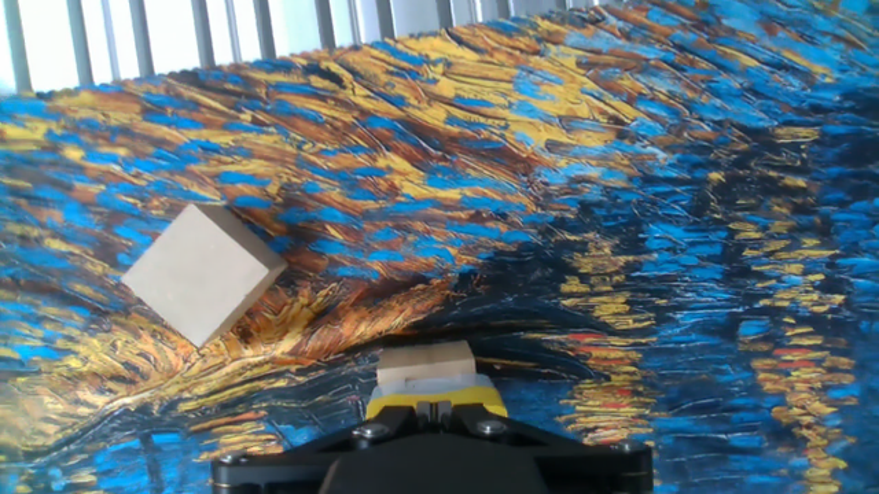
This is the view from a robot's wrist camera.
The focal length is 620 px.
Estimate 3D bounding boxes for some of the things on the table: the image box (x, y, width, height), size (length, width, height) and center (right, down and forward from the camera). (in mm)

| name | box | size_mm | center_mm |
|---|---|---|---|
| beige wooden cube | [376, 340, 99, 46] | [56, 13, 56] | [-9, 71, 393] |

